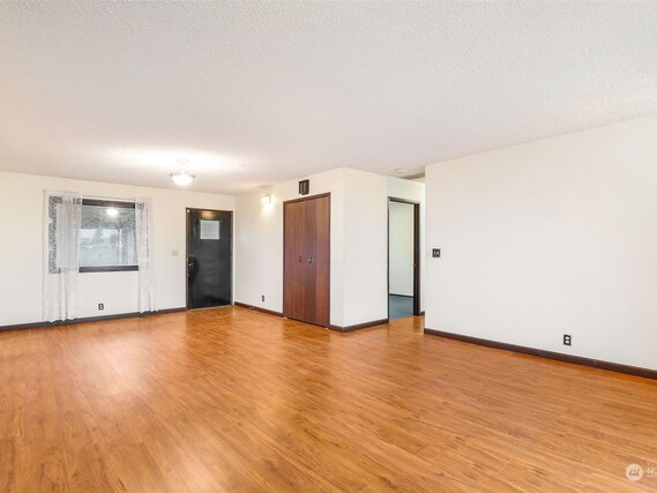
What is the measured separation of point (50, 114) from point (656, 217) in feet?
18.5

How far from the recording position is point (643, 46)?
82.8 inches

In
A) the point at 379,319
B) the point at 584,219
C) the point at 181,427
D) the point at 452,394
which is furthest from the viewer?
the point at 379,319

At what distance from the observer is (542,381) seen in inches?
127

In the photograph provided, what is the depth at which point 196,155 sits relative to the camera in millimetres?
4577

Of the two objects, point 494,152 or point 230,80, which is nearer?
point 230,80

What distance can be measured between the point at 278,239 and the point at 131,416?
425cm

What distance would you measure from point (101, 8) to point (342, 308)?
4283mm

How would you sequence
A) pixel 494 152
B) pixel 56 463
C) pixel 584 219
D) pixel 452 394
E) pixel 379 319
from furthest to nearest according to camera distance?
pixel 379 319, pixel 494 152, pixel 584 219, pixel 452 394, pixel 56 463

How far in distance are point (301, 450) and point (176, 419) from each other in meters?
1.06

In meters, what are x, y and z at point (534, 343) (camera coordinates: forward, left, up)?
(3.99, -2.39, -1.12)

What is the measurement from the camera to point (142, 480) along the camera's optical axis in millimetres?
1951

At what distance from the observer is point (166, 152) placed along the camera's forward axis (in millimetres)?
4465

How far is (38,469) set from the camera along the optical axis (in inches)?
82.0

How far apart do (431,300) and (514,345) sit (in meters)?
1.22

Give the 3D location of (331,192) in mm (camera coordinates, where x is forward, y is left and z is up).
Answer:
(5459, -63, 842)

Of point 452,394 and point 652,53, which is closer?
point 652,53

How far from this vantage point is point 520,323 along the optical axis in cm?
410

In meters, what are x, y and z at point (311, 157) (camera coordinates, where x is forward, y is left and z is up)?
(4.70, 0.22, 1.18)

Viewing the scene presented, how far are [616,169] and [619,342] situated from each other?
1.73 meters

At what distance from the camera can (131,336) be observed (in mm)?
5210

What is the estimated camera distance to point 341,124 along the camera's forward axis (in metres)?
3.44

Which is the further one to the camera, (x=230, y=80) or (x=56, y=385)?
(x=56, y=385)
